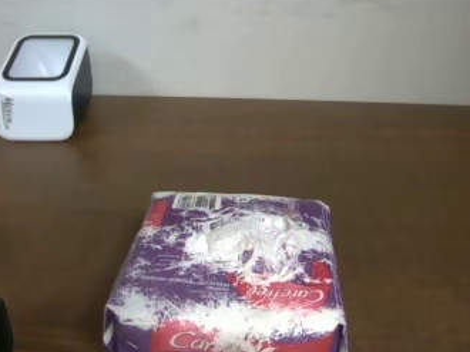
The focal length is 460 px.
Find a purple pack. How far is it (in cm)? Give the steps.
Location: (224, 312)
Edge pixels: (116, 283), (340, 296)
Size in the image = √((340 - 116)² + (296 - 283)²) = 224 px
Real size ≈ 12.3 cm
Distance = focal length · real size / size in the image = 460 · 12.3 / 224 = 25.3 cm
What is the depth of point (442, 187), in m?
0.450
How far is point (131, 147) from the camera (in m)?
0.511
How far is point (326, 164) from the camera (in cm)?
48.5
